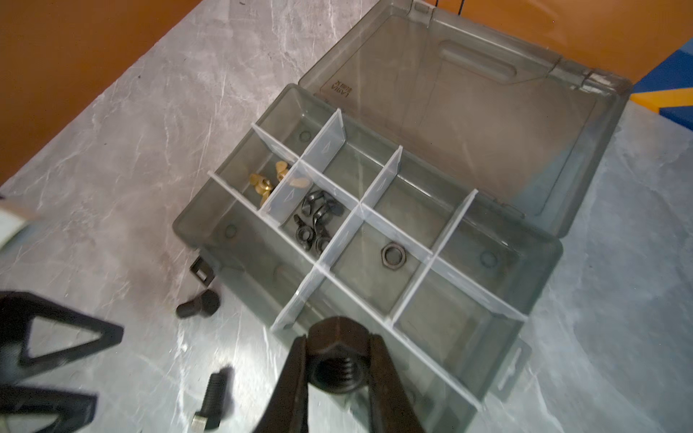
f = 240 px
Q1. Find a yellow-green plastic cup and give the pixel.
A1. This photo doesn't show any yellow-green plastic cup.

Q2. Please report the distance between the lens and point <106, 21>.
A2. 37.4 centimeters.

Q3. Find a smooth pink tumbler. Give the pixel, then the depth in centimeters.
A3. This photo doesn't show any smooth pink tumbler.

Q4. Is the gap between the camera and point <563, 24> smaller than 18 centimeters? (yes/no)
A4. No.

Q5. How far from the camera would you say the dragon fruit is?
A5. This image doesn't seem to have a dragon fruit in it.

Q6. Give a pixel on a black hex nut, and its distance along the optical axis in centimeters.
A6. <336, 336>, 8.1 centimeters

